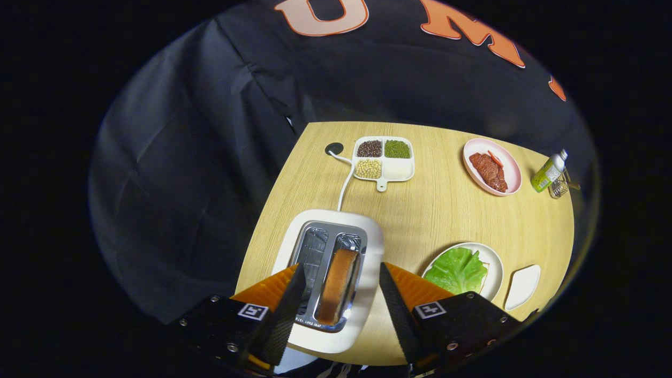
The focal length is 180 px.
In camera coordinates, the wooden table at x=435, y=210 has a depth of 0.345 m.
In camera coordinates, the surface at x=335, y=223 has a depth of 0.211 m.
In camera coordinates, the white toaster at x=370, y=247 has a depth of 0.182 m.
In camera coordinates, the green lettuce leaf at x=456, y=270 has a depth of 0.239 m.
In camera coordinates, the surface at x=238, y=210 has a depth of 0.779 m.
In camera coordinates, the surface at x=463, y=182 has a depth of 0.367 m.
